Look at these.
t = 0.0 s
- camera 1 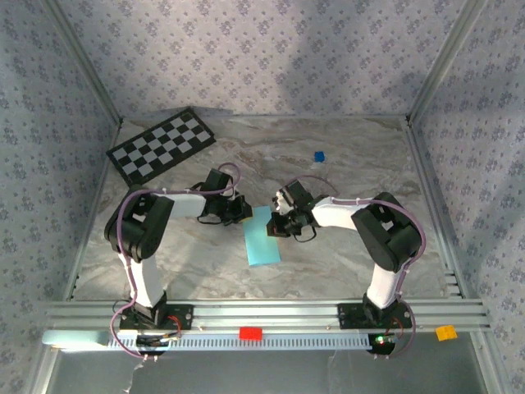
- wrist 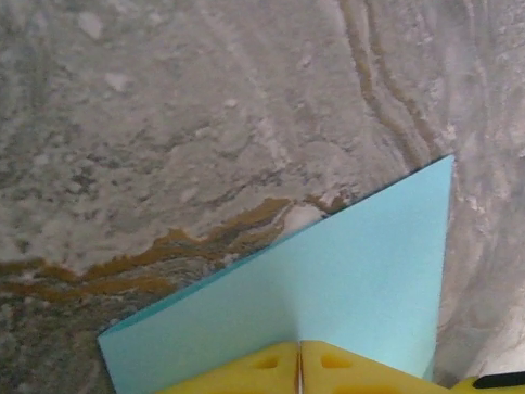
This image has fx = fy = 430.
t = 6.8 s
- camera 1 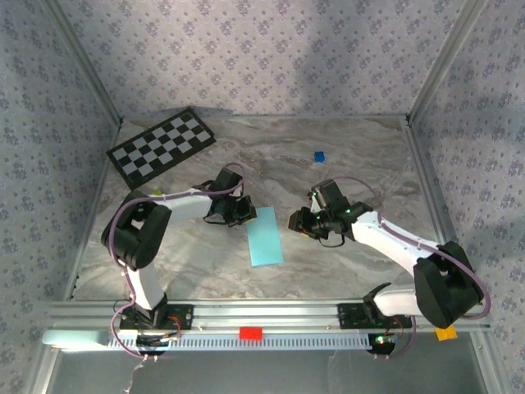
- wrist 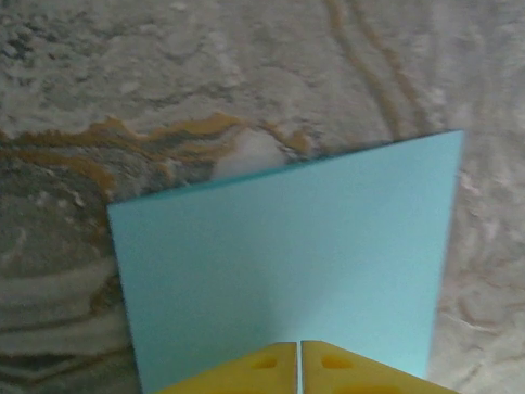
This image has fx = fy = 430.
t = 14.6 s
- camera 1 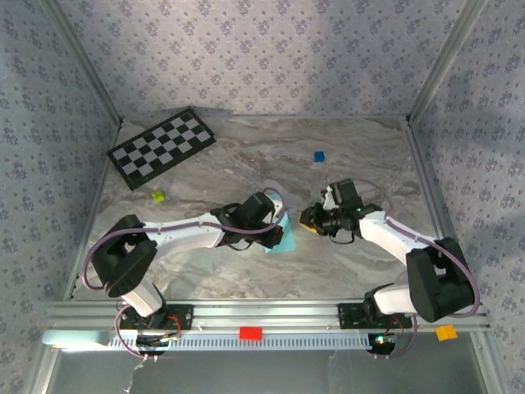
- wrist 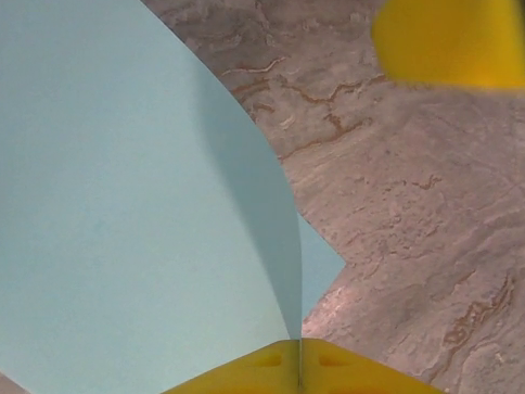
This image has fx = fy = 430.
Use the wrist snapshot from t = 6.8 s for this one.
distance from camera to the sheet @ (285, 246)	9.9 centimeters
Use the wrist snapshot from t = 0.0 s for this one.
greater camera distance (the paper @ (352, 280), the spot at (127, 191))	The paper @ (352, 280)
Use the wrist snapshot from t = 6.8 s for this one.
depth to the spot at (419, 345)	14.6 centimeters
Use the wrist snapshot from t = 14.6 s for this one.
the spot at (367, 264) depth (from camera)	17.3 centimeters
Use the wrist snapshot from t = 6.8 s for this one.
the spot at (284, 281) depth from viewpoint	10.3 centimeters
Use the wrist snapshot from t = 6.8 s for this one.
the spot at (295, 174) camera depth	9.3 centimeters
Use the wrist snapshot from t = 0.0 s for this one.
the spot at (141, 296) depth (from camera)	6.5 centimeters
